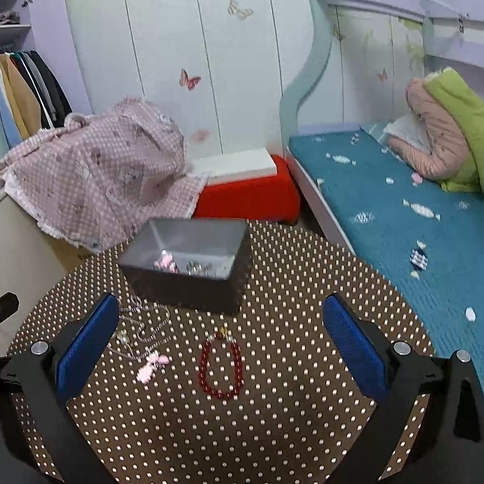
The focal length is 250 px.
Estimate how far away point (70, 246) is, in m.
1.01
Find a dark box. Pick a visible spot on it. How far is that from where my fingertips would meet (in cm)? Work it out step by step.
Where the fingertips would meet: pixel (222, 294), depth ≈ 12.9 cm
Dark box: pixel (217, 243), depth ≈ 34.3 cm
Ahead = object depth − fingertip depth = 34.3 − 12.9 = 21.4 cm
Right of the fingertips ≈ -0.5 cm
Down from the fingertips ≈ -1.1 cm
Total distance = √(ahead² + right² + down²) = √(21.4² + (-0.5)² + (-1.1)²) = 21.4 cm
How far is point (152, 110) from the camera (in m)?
1.14
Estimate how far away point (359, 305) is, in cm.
25.3
